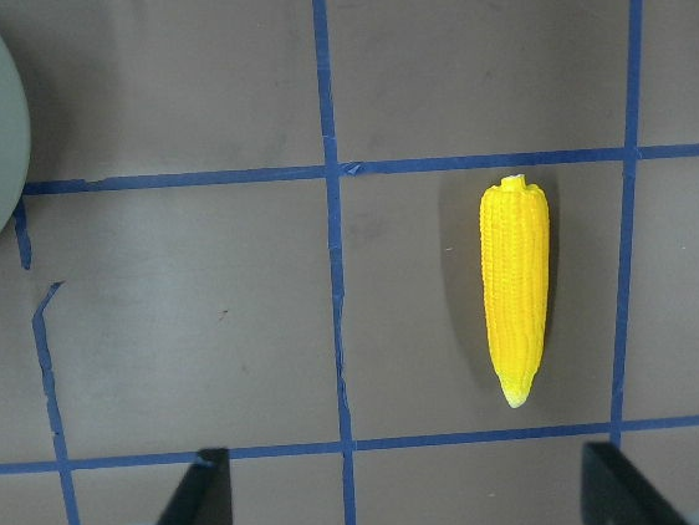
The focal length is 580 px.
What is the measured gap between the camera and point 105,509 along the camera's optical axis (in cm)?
51.8

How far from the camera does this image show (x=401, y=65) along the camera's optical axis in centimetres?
43.1

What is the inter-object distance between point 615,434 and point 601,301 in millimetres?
127

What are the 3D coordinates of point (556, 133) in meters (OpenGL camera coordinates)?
(0.162, 0.101, -0.446)

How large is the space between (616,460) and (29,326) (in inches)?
18.54

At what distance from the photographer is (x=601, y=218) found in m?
0.463

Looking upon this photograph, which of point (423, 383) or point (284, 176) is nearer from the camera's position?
point (284, 176)

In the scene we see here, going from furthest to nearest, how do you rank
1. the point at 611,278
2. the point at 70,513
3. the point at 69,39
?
the point at 70,513 > the point at 611,278 > the point at 69,39

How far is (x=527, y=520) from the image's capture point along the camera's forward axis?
1.743ft

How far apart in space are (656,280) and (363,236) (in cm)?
24.7

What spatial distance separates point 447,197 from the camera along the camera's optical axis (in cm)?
45.7

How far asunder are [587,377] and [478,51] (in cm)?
28.8

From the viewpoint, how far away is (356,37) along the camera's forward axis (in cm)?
42.6

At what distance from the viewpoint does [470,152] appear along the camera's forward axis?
1.471 ft

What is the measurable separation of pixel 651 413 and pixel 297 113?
399mm

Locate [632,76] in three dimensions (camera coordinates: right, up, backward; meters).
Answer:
(0.217, 0.143, -0.437)

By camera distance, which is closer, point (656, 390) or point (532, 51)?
point (532, 51)

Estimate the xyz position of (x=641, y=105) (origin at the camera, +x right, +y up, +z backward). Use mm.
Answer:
(227, 122, -442)

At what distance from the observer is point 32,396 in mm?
490

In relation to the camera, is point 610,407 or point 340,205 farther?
point 610,407

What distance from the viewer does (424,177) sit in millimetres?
452

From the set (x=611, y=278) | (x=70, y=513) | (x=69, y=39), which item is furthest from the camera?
(x=70, y=513)

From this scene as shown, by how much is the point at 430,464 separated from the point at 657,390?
209 mm
